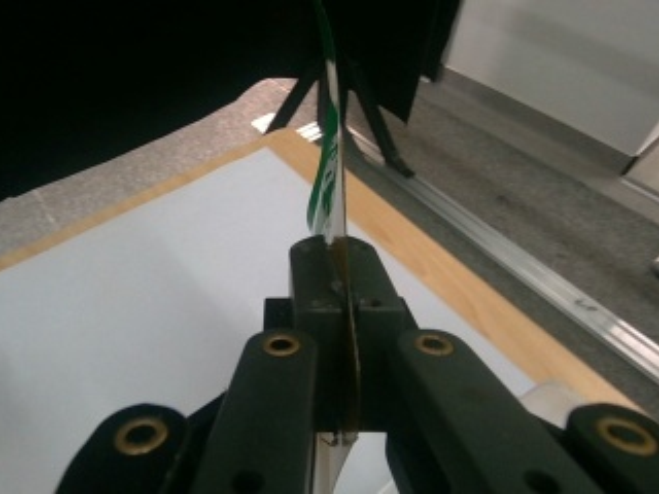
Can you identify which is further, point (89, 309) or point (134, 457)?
point (89, 309)

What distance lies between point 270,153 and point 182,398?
0.306 meters

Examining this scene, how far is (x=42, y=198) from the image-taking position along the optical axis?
54.72 inches

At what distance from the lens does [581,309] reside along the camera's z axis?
1225mm

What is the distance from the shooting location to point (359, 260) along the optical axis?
10.7 cm

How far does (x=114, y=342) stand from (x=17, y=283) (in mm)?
127

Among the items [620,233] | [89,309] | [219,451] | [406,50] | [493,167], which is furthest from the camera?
[493,167]

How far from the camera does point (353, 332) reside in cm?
8.0

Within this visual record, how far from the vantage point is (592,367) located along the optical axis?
1135mm

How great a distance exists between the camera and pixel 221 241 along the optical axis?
451mm

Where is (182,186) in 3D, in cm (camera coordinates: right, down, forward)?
(-17.0, -7.0, 50.4)

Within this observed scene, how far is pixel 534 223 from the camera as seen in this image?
1409 millimetres

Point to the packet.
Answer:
(328,175)

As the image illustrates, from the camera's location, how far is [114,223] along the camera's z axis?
0.458 m

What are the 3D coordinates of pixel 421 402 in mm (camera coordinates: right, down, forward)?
(13, 22, 64)

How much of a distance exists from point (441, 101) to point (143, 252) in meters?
1.587

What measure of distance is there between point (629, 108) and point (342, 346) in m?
1.695

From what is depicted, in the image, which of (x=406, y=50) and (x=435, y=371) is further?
(x=406, y=50)
